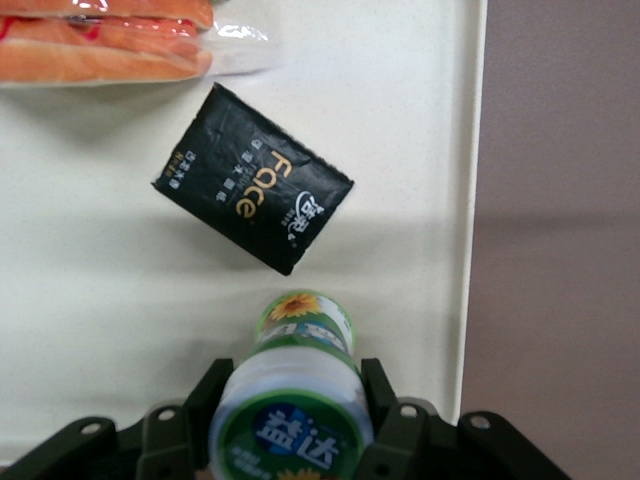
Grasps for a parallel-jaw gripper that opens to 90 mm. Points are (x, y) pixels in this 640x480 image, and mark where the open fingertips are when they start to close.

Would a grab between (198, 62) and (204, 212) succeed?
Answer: No

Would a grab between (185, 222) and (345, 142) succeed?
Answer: Yes

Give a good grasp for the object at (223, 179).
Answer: [[216, 244], [305, 115]]

